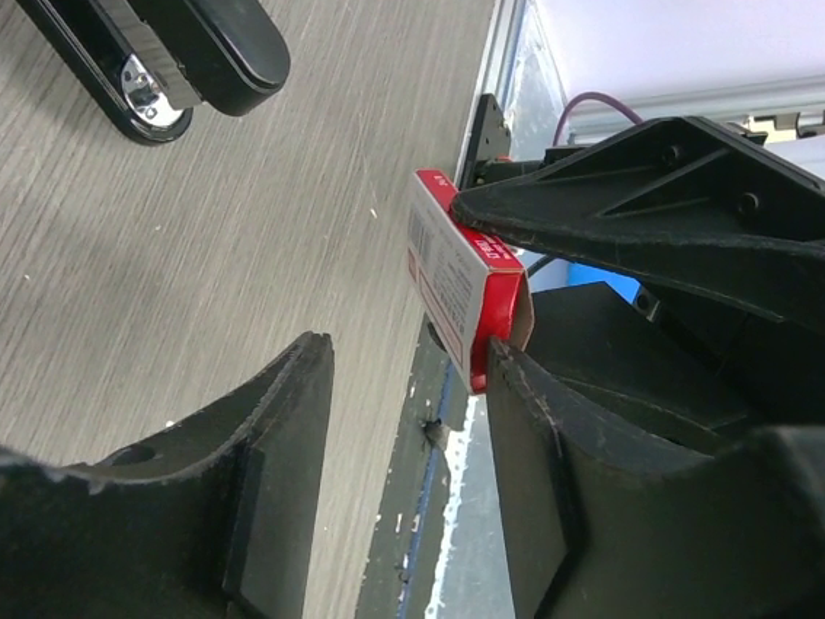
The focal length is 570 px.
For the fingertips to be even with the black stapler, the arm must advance 9.3 cm.
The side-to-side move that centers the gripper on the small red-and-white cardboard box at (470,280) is 1.6 cm right.
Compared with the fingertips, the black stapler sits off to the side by 8.2 cm left.
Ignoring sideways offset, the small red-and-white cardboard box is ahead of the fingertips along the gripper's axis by 0.8 cm.
